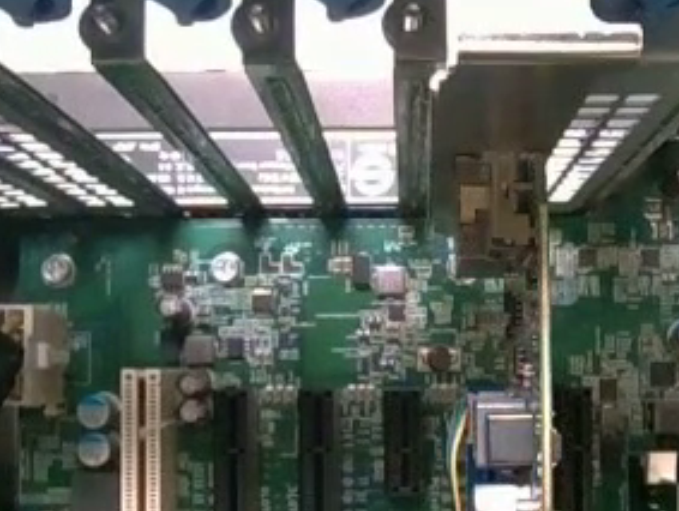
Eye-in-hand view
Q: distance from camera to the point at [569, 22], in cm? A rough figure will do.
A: ~13 centimetres
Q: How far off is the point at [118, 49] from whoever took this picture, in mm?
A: ~134 millimetres
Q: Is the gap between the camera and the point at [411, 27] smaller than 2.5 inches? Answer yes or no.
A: No
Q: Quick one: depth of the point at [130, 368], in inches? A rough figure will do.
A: ~9 inches
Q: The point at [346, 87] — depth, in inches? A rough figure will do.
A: ~6 inches
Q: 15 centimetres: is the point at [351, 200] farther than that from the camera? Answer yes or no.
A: Yes
